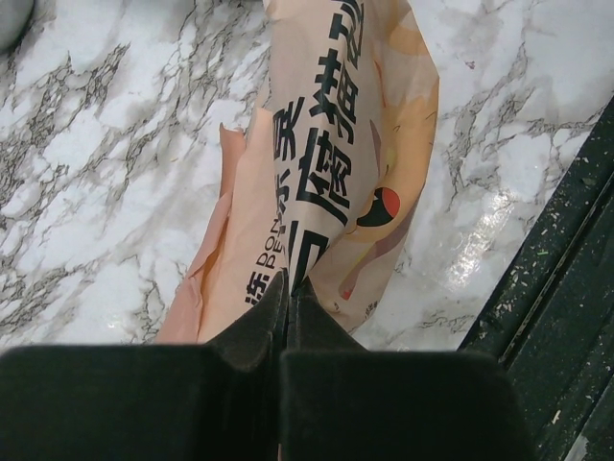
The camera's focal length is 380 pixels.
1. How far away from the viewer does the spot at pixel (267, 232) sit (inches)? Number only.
7.1
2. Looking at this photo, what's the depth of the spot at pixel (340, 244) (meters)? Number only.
0.180
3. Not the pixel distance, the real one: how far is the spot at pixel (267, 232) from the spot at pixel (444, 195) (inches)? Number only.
6.9
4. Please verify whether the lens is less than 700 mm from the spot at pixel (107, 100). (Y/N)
Y.
